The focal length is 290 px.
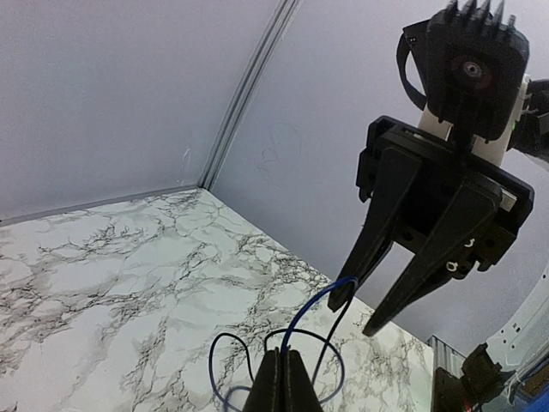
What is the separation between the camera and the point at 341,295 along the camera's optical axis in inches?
4.85

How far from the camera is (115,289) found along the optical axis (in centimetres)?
35.0

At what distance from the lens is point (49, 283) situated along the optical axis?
292 millimetres

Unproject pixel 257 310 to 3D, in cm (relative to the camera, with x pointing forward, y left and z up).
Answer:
(45.0, 3.6, -15.9)

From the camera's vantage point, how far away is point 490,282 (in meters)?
0.527

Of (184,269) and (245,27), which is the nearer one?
(184,269)

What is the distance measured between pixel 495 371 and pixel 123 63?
30.81 inches

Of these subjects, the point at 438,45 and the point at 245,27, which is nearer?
the point at 438,45

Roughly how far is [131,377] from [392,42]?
2.451 ft

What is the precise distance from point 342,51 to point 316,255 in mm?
490

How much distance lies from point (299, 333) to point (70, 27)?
1.936 feet

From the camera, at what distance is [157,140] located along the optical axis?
1.868 feet

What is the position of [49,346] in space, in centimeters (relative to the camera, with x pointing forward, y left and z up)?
(22.7, 25.7, -15.0)

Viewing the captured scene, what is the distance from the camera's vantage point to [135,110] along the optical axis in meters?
0.476

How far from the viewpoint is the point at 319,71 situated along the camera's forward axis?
0.621 metres

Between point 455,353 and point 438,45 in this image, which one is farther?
point 455,353

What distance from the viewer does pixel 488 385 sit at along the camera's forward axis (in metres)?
0.320
